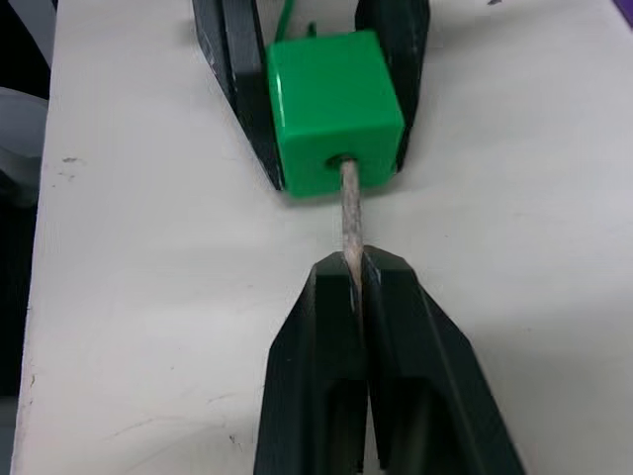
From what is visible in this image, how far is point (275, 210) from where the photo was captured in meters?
0.119

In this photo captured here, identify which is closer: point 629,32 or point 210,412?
point 210,412

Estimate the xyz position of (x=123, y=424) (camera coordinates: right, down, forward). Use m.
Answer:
(-0.048, 0.048, 0.096)

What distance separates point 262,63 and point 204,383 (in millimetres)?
85

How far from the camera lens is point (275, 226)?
117mm

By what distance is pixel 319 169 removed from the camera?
102 mm

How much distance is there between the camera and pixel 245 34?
0.101 m

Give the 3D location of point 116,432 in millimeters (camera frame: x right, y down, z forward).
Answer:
(-50, 50, 95)

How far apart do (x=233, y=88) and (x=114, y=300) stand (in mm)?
68

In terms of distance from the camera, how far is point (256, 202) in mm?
120

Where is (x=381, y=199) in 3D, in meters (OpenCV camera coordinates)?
(0.020, -0.010, 0.118)

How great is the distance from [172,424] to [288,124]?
0.079m

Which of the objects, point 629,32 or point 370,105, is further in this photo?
point 629,32

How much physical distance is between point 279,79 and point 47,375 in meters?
0.098

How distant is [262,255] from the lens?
0.113 m

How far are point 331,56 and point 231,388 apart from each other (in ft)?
0.291

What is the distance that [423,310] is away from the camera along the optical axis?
0.069 meters

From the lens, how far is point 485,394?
0.060 metres

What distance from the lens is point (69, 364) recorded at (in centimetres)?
10.2
